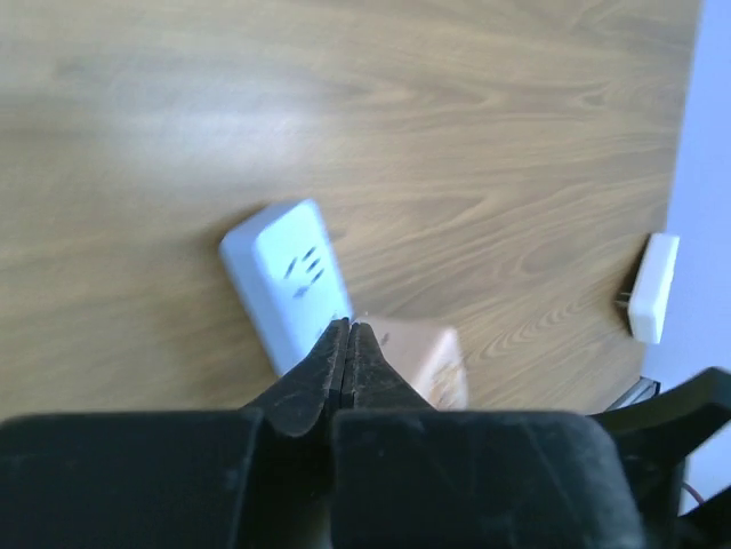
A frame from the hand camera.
Of the two, the spot at (340, 30) and the spot at (80, 345), which is closest to the camera? Reply in plain English.
The spot at (80, 345), it seems.
how far away is the spot at (455, 128) from the camera in this shot
Reply in plain English.
Roughly 30.9 cm from the viewpoint.
What depth does the camera see the spot at (275, 463) at? Reply in plain English.
4.6 cm from the camera.
Answer this for the image: the spot at (359, 161) closer to the camera than the spot at (326, 376)? (yes/no)
No.
Quick check: how far is the spot at (455, 128) from the spot at (80, 345)? Reply in plain English.
Estimated: 25.6 cm.
Given 40 cm, is the spot at (395, 240) nearer the camera than that? (yes/no)
Yes.
How far apart are the spot at (395, 240) and the spot at (275, 463) in real space, point to point? Reply in plain English.
Close to 25.5 cm.
From the spot at (326, 376), how far is the spot at (340, 30)? Reply in plain English.
It's about 20.8 cm.
